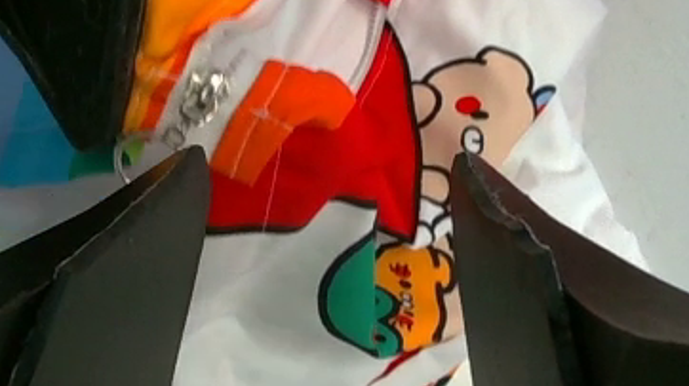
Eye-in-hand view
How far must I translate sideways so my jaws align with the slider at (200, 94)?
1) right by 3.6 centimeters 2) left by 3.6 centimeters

2)

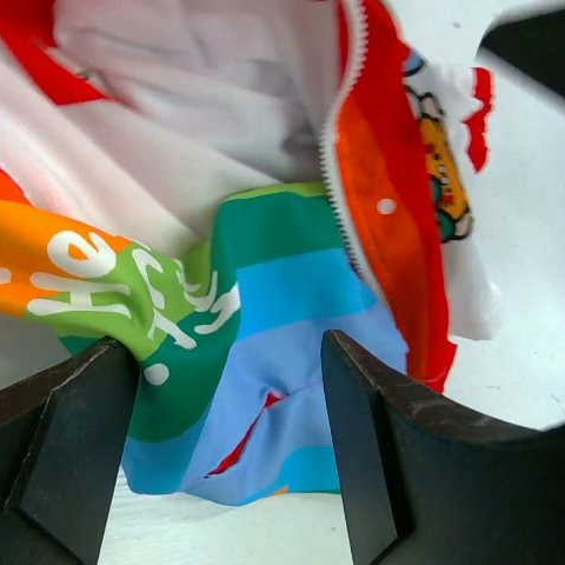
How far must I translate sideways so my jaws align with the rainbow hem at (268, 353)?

right by 1.7 centimeters

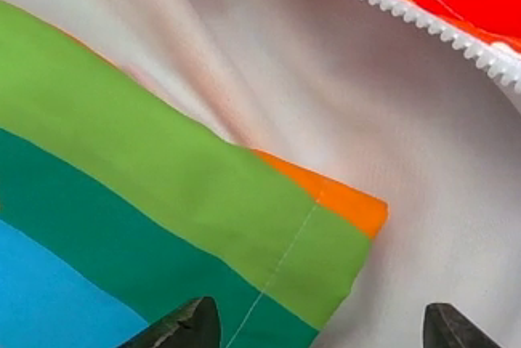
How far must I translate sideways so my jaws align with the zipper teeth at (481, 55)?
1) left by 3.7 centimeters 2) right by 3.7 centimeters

2)

